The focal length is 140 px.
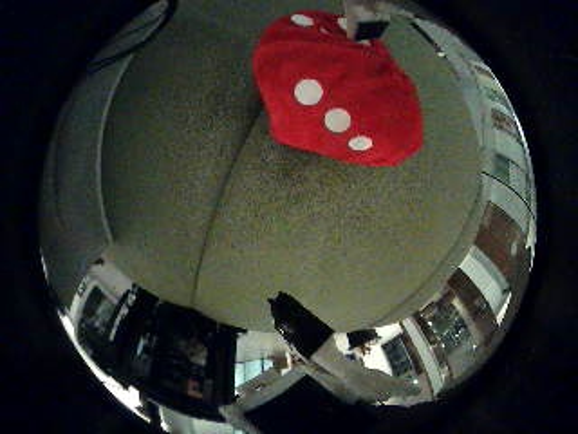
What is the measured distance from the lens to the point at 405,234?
15.6 centimetres

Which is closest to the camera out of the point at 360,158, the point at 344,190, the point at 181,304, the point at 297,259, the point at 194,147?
the point at 360,158

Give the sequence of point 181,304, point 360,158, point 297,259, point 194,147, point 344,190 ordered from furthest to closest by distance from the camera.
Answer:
1. point 181,304
2. point 297,259
3. point 344,190
4. point 194,147
5. point 360,158

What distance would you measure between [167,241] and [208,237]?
0.208 ft

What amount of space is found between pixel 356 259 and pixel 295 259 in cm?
8.5

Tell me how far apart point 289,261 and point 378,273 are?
159mm

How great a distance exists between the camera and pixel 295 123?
0.06 meters

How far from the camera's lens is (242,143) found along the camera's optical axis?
0.331ft

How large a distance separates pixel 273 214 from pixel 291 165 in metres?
0.05

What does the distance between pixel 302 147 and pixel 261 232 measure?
90mm

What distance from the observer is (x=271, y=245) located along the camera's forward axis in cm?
14.4

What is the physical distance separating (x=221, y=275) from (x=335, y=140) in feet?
0.62

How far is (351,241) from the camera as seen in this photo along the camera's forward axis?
0.491 ft

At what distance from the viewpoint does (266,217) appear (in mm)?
130

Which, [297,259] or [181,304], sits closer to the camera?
[297,259]

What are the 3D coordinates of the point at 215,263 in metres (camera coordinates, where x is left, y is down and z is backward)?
(0.085, 0.061, -0.151)

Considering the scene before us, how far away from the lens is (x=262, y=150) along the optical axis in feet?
0.34

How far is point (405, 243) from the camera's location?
16.4 centimetres

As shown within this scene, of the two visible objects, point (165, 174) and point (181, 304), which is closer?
point (165, 174)

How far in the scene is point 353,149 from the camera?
0.204ft

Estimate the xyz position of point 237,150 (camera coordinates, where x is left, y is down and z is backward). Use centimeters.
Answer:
(3.9, -5.2, -10.3)

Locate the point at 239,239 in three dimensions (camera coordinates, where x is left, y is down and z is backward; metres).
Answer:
(0.048, 0.027, -0.138)
